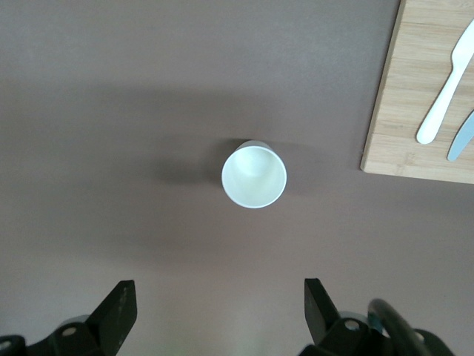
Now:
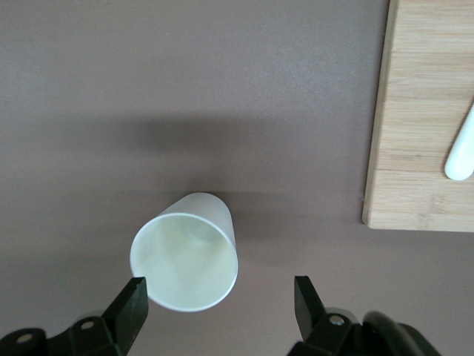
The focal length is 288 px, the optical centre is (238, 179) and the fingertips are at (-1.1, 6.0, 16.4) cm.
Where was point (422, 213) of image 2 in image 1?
[399, 164]
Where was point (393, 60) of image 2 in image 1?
[392, 62]
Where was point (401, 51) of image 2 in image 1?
[398, 57]
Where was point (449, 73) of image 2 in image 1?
[427, 74]
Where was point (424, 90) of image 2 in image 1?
[410, 84]
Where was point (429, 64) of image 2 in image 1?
[415, 67]
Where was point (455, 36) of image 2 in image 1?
[432, 51]
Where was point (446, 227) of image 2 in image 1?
[414, 174]
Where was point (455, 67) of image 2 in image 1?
[431, 71]
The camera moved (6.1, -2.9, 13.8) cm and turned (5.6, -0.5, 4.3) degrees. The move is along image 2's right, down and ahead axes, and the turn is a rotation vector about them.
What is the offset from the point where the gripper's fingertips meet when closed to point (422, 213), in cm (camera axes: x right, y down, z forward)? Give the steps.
Same point in image 1: (399, 164)
Lens distortion: small
Without the rotation = (399, 164) rotated by (-5.6, 0.5, -4.3) degrees = (401, 180)
Shift in y = 180 - 213 = -33 px
Pixels from centre = 180 - 179 = 1 px
Depth = (focal length * move down - pixels from centre * move ahead) / shift = (288 * (-2.9) - 1 * 13.8) / (-33) = (-835.2 - 13.8) / (-33) = -849 / (-33) = 25.7 cm
Right of the camera ~ 16.6 cm
Down from the camera ~ 3.1 cm
From the fingertips = (right, down, depth) - fingertips = (16.6, 3.1, 25.7) - (-1.1, 6.0, 16.4) = (17.7, -2.9, 9.3) cm
Between the fingers? no
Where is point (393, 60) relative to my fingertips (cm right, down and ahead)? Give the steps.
Same point in image 1: (392, 62)
Lens distortion: small
Without the rotation = (392, 62) rotated by (-5.6, 0.5, -4.3) degrees = (382, 82)
Shift in y = 82 - 60 = 22 px
Pixels from centre = 82 - 179 = -97 px
Depth = (focal length * move down - pixels from centre * move ahead) / shift = (288 * (-2.9) - (-97) * 13.8) / 22 = (-835.2 - (-1338.6)) / 22 = 503.4 / 22 = 22.9 cm
Right of the camera ~ 12.5 cm
Down from the camera ~ -9.6 cm
From the fingertips = (right, down, depth) - fingertips = (12.5, -9.6, 22.9) - (-1.1, 6.0, 16.4) = (13.6, -15.6, 6.5) cm
Between the fingers? no
